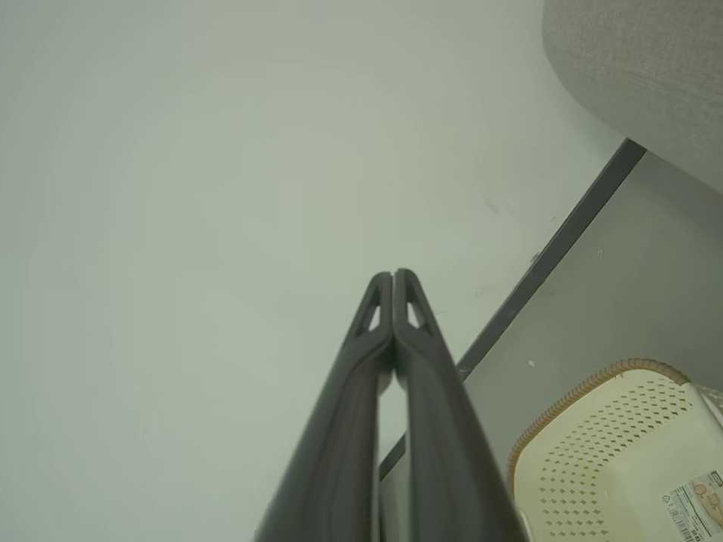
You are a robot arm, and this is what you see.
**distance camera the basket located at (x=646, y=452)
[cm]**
Around 43.3 centimeters.

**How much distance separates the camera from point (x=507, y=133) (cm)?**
53.2 centimeters or so.

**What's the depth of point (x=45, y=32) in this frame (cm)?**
Roughly 39.5 centimeters.

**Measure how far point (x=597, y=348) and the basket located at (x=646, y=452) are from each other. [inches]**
I get 5.9 inches.

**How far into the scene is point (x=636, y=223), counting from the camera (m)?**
Roughly 0.520 meters from the viewpoint.

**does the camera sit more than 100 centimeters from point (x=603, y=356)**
No

